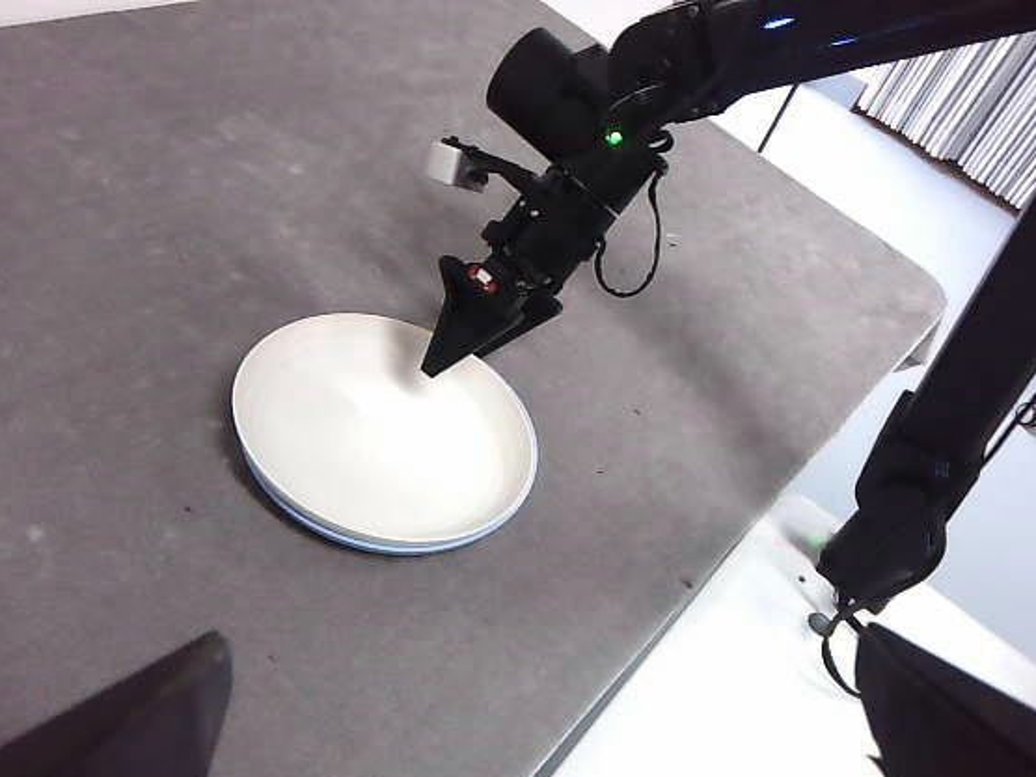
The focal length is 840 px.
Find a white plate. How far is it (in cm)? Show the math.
Pixel: (390, 457)
Edges: (241, 366), (519, 505)
Size in the image = √((519 - 241)² + (505 - 366)²) = 311 px
Actual size ≈ 20.4 cm
Depth = focal length · actual size / size in the image = 840 · 20.4 / 311 = 55.1 cm
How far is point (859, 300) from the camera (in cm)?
91.5
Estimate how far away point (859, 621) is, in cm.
61.2
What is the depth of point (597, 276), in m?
0.793
